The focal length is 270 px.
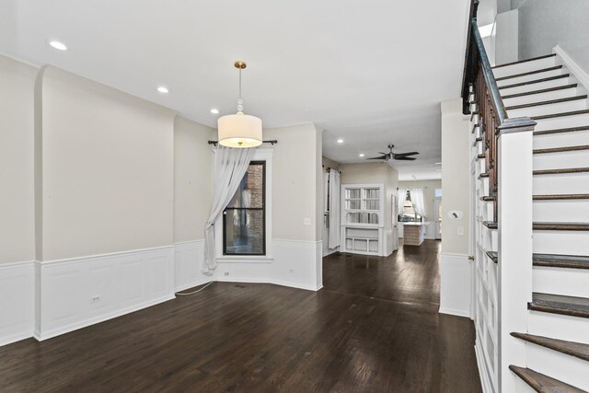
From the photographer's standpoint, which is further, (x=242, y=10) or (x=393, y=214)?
(x=393, y=214)

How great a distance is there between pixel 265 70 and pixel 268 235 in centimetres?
304

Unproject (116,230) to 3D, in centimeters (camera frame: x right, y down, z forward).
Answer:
(-233, 45, 359)

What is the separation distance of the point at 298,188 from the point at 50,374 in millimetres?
3781

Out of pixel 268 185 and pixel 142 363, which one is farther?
pixel 268 185

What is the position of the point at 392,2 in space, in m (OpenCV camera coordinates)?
(0.72, -1.42, 2.00)

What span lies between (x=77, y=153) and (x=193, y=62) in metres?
1.79

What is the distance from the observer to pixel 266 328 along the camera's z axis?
3.28m

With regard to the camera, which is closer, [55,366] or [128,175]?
[55,366]

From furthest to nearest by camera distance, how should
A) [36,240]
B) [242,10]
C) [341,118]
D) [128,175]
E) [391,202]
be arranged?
[391,202]
[341,118]
[128,175]
[36,240]
[242,10]

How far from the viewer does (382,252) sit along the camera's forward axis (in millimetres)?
8195

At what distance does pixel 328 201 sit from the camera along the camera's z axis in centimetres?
804

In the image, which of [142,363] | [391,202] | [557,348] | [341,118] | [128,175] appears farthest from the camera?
[391,202]

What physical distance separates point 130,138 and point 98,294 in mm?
2045

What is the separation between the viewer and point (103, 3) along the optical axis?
2.05 m

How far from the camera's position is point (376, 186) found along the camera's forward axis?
330 inches

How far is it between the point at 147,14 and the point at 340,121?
10.5 ft

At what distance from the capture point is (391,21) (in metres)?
2.21

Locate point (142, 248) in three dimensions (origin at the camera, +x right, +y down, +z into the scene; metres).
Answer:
(-2.16, 0.74, 3.89)

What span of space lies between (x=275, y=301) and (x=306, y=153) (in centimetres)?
253

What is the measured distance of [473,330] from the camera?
321cm

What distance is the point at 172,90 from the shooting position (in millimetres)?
3582

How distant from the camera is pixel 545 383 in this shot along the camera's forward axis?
1366mm
